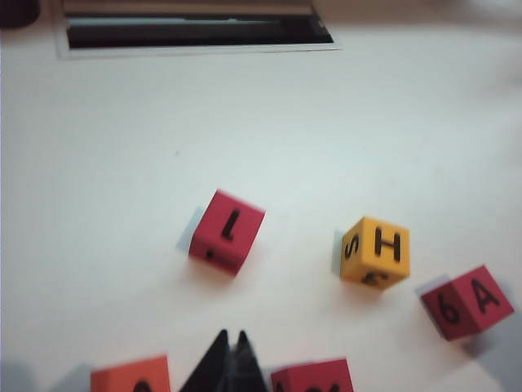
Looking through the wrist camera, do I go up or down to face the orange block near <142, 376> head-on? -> down
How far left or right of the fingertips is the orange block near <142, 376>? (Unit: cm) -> 7.9 centimetres to the left
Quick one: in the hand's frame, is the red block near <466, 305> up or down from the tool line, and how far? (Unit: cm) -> 17.9 centimetres down
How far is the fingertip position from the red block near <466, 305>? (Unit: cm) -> approximately 32.8 centimetres
